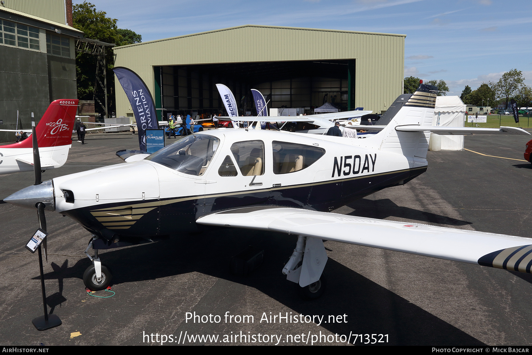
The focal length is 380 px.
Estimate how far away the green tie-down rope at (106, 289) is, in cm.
504.3
